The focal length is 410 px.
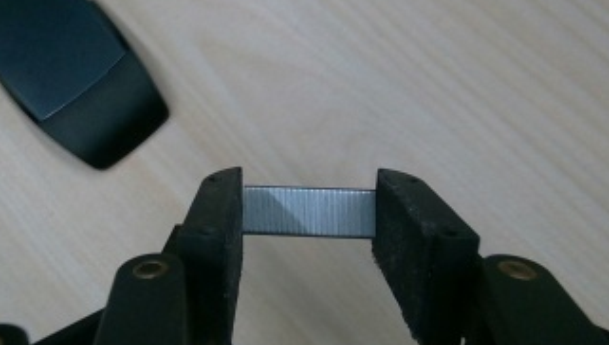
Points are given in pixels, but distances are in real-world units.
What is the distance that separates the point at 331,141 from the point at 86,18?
0.359 ft

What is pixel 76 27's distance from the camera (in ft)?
0.513

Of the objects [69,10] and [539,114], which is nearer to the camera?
[69,10]

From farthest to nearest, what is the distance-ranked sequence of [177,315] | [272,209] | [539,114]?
1. [539,114]
2. [272,209]
3. [177,315]

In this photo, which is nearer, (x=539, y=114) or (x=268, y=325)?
(x=268, y=325)

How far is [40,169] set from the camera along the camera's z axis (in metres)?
0.160

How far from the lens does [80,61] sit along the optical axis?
15.4 cm

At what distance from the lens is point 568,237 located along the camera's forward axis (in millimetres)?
169

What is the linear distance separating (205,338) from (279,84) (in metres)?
0.123

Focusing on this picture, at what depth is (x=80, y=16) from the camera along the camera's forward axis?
0.157 meters

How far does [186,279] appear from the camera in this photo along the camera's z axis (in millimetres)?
68

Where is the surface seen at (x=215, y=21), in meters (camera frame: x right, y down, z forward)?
(-0.039, -0.066, 0.177)

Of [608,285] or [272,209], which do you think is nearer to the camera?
[272,209]

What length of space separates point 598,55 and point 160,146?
0.190m

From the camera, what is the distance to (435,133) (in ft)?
0.570

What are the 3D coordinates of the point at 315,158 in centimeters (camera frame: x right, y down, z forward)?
(0.4, -0.6, 16.8)

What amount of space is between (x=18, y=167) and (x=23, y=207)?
17 mm

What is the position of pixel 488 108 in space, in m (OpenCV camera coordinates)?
(0.076, -0.026, 0.177)

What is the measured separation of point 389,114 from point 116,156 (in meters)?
0.112

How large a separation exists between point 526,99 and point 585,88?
0.026 m

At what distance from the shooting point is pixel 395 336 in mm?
158

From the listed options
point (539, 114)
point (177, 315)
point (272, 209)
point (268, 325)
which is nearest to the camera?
point (177, 315)

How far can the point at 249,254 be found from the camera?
15.9 centimetres
